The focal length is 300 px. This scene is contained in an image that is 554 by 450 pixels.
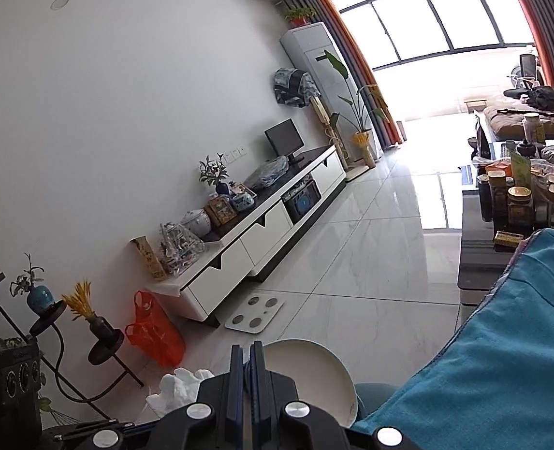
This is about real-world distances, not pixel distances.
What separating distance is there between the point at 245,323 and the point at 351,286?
0.61 metres

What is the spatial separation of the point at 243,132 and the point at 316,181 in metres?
0.74

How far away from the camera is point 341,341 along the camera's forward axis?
1176 millimetres

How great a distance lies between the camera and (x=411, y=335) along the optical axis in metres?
1.04

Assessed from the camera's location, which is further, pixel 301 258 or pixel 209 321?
pixel 301 258

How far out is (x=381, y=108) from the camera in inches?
127.94

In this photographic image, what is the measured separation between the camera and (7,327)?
1004mm

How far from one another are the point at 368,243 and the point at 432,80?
374.9cm

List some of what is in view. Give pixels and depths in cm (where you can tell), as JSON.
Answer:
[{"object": "tissue", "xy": [178, 388]}, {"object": "orange plastic bag", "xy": [154, 328], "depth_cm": 140.7}]

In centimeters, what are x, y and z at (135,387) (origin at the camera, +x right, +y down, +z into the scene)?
(-80.3, 90.3, 136.1)

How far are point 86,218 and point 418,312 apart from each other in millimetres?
1771

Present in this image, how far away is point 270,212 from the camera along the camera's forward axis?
2.03 meters

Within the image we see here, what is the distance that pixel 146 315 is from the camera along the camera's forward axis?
57.43 inches

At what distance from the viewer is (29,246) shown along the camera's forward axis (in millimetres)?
1172

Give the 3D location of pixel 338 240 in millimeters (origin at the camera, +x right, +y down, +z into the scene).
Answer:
(420, 97, 1999)

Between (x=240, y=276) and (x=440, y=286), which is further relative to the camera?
(x=240, y=276)

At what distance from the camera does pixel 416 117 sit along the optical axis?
419.4cm

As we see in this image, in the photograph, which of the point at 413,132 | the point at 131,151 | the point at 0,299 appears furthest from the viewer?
the point at 413,132
